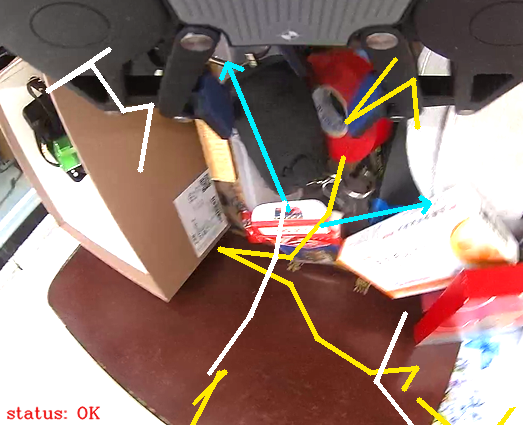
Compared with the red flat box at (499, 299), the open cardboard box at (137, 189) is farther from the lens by 11.3 centimetres.
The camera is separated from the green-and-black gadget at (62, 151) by 33.1 centimetres.
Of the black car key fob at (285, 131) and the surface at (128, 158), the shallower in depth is the black car key fob at (285, 131).
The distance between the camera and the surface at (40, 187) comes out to 39.8 centimetres.
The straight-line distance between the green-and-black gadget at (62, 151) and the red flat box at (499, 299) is 44.6 centimetres.
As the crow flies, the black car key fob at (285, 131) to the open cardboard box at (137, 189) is 13.6 centimetres.
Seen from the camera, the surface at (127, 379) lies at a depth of 26.3 centimetres.
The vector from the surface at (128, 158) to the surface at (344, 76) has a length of 16.4 centimetres.
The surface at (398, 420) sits 18.9 centimetres from the camera.
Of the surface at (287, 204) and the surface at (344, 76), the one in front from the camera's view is the surface at (344, 76).
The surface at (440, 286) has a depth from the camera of 18.5 centimetres.
